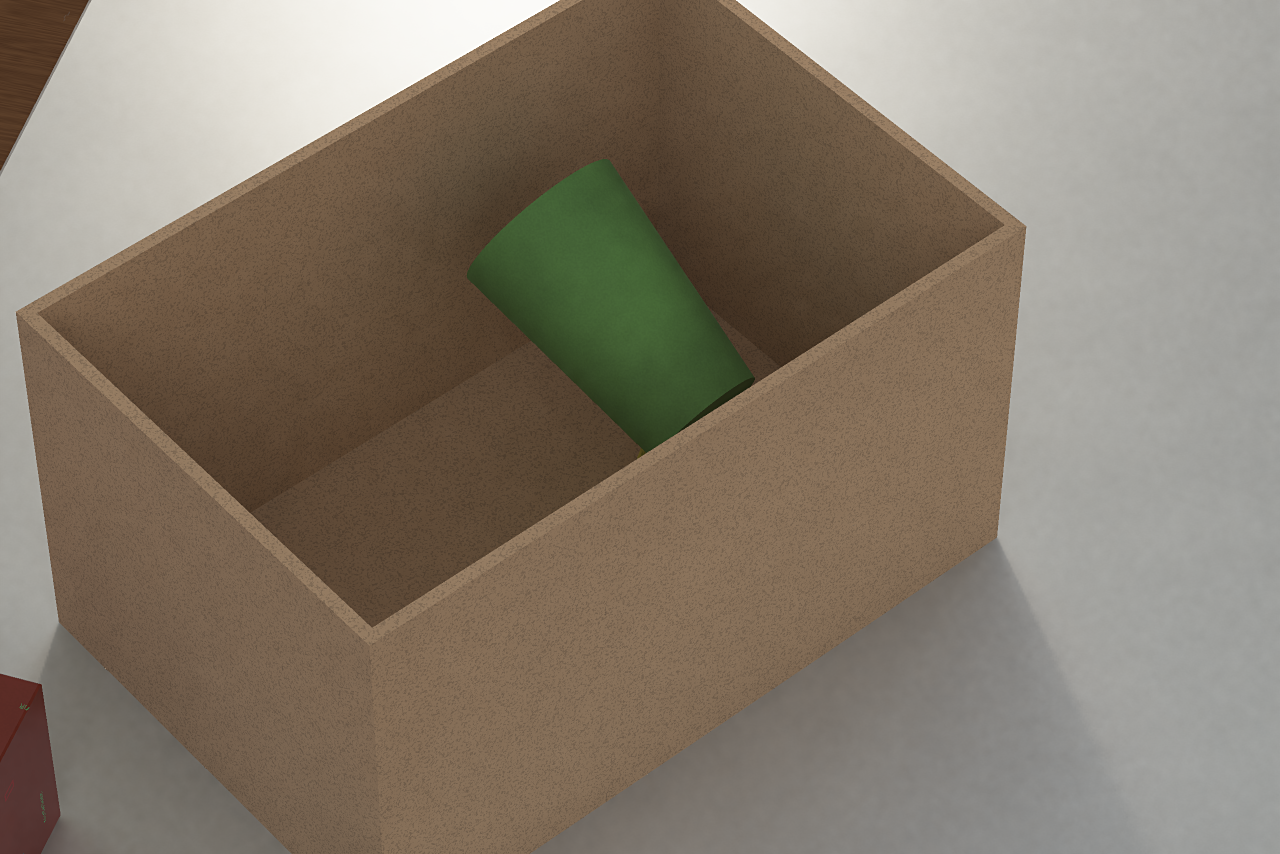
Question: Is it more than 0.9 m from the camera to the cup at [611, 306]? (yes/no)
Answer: yes

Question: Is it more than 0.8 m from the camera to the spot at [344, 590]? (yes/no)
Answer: yes

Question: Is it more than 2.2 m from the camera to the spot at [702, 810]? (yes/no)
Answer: no

